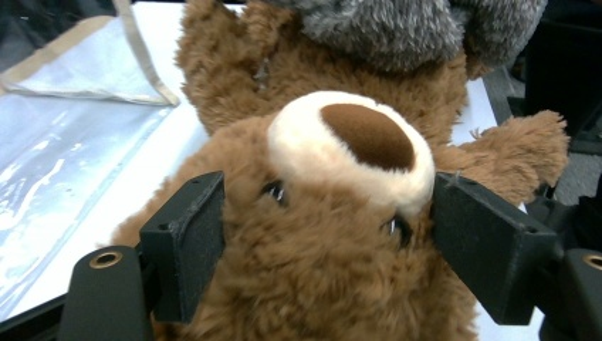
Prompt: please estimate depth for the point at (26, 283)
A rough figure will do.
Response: It's 19cm away.

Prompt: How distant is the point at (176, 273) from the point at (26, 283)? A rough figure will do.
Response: I get 20cm.

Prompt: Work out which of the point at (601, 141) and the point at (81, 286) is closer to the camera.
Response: Closer: the point at (81, 286)

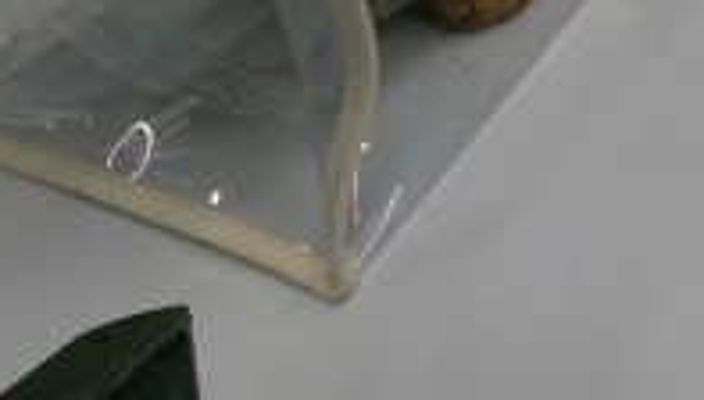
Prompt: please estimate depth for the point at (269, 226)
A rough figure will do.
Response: It's 28cm away.

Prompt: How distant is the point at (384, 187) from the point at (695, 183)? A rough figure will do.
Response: I get 11cm.

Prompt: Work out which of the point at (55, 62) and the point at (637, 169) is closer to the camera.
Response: Closer: the point at (637, 169)

